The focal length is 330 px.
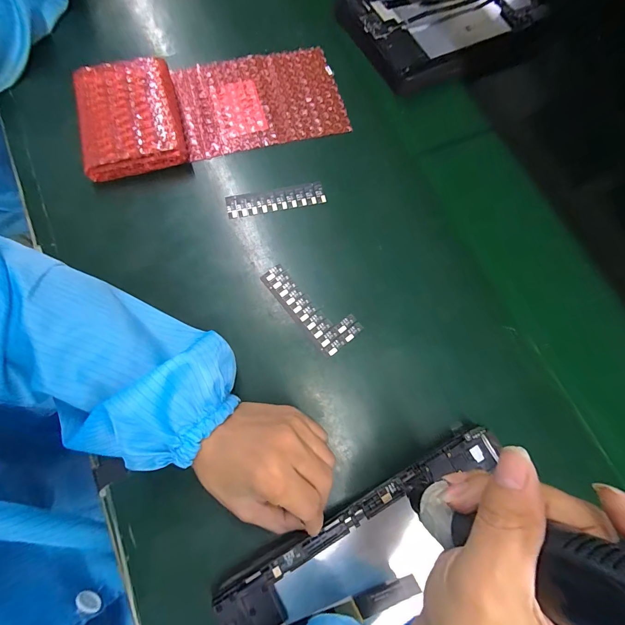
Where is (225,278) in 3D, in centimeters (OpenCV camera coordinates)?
(-8.3, -3.3, 31.3)

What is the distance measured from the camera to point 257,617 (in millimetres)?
231

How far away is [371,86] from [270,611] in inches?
19.30

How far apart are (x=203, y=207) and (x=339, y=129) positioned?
0.561ft

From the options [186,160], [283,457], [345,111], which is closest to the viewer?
[283,457]

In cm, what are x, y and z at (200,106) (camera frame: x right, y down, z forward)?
(-12.2, -22.5, 35.8)

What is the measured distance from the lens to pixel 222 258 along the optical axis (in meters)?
0.317

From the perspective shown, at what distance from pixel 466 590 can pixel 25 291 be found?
30.6cm

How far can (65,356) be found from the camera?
23.0 cm

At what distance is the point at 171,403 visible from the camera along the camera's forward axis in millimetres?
228

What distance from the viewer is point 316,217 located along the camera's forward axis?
0.337 meters

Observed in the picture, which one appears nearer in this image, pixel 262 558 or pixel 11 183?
pixel 262 558

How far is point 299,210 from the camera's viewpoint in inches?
13.14

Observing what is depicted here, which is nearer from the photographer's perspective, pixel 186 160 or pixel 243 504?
pixel 243 504

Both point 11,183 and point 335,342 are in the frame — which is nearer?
point 335,342

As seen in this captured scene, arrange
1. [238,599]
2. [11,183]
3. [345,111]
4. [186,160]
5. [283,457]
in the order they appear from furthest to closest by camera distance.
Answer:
[11,183] → [345,111] → [186,160] → [238,599] → [283,457]

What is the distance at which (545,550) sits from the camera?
127mm

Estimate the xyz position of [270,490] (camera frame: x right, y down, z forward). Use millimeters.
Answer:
(-26, 110, 203)

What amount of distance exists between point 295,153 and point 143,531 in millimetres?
372

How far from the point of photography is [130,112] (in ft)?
1.077

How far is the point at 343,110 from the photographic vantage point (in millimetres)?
365

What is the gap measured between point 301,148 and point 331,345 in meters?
0.214

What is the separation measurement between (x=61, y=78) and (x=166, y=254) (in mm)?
268
